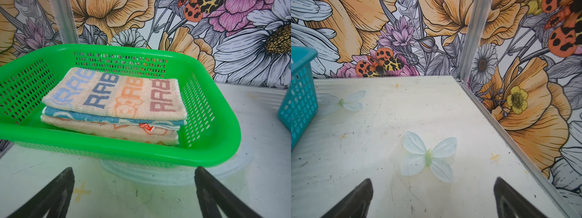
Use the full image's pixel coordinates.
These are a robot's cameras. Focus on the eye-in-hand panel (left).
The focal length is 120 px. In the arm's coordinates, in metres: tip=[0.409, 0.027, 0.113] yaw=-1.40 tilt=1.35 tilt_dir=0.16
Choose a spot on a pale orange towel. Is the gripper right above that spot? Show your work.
Pale orange towel: at (115, 133)
Where the gripper would land: (132, 212)
Offset right in the image ≈ -0.030 m
Offset up in the image ≈ 0.099 m
Image right, in the arm's axes = (cos(yaw), sin(yaw)) = (cos(-1.40), sin(-1.40)) = (0.170, -0.985)
Image up, in the arm's axes = (-sin(yaw), cos(yaw)) = (0.985, 0.170)
Move = offset right × image right + offset up × image up = -0.030 × (0.170, -0.985) + 0.099 × (0.985, 0.170) = (0.092, 0.046) m
New position = tip + move = (0.409, 0.027) + (0.092, 0.046) = (0.501, 0.073) m
Distance to move = √(0.092² + 0.046²) = 0.103 m
Lined up (within 0.02 m)? 0.103 ≥ 0.02, so no
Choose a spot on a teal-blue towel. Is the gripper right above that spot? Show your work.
Teal-blue towel: at (96, 117)
Where the gripper would land: (132, 212)
Offset right in the image ≈ -0.064 m
Offset up in the image ≈ 0.118 m
Image right, in the arm's axes = (cos(yaw), sin(yaw)) = (cos(-1.40), sin(-1.40)) = (0.170, -0.985)
Image up, in the arm's axes = (-sin(yaw), cos(yaw)) = (0.985, 0.170)
Move = offset right × image right + offset up × image up = -0.064 × (0.170, -0.985) + 0.118 × (0.985, 0.170) = (0.105, 0.083) m
New position = tip + move = (0.409, 0.027) + (0.105, 0.083) = (0.514, 0.110) m
Distance to move = √(0.105² + 0.083²) = 0.134 m
Lined up (within 0.02 m)? 0.134 ≥ 0.02, so no
